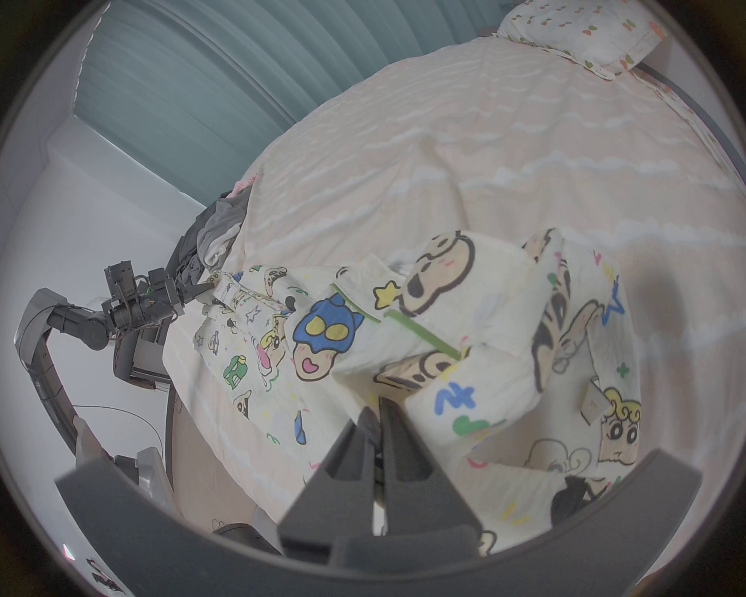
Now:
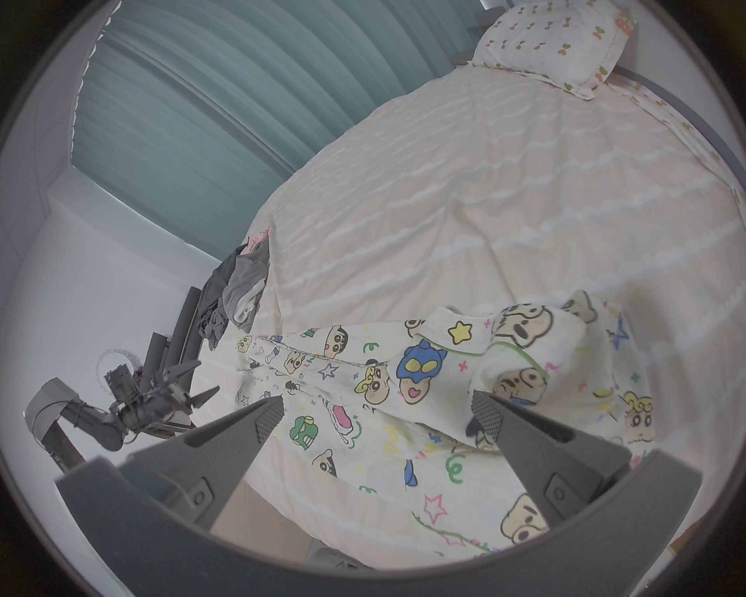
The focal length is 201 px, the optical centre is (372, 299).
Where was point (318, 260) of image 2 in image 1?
[287, 202]
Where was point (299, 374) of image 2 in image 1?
[238, 310]
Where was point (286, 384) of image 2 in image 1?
[227, 321]
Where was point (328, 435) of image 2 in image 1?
[254, 375]
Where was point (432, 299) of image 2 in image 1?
[378, 236]
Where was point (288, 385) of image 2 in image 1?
[229, 323]
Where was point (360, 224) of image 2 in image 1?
[334, 166]
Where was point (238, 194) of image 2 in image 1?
[237, 143]
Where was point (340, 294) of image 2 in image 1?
[296, 233]
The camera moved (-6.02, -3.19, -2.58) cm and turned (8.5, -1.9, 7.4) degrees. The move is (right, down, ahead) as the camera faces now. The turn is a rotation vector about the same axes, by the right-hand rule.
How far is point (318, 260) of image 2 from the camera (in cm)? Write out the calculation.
Match in image 1: (287, 202)
Lens distortion: too large to triangulate
Depth ≈ 40.7 cm
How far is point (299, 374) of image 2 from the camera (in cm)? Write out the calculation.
Match in image 1: (238, 310)
Lens distortion: too large to triangulate
Depth ≈ 25.5 cm
